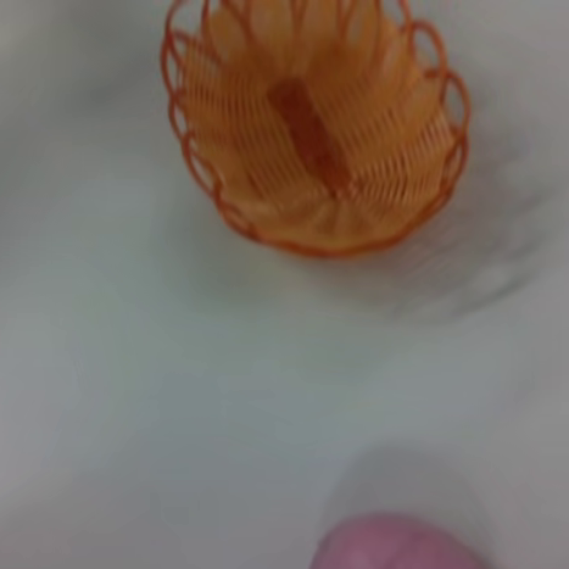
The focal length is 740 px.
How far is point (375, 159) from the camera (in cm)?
35.0
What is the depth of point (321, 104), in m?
0.368
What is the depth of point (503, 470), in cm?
29.1
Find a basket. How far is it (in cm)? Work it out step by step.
Position in the image: (321, 128)
Opposite edges: (173, 128), (467, 128)
Size in the image = 467 − 173 = 294 px
Real size ≈ 15.2 cm
Distance from the camera = focal length × real size / size in the image = 740 × 15.2 / 294 = 38.3 cm
